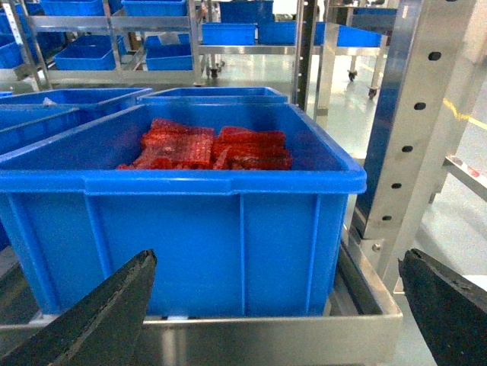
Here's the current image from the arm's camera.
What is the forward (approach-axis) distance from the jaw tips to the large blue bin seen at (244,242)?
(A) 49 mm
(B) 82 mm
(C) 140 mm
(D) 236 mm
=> C
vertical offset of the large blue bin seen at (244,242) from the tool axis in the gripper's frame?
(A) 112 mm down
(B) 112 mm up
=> A
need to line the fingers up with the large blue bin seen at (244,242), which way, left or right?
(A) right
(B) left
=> B
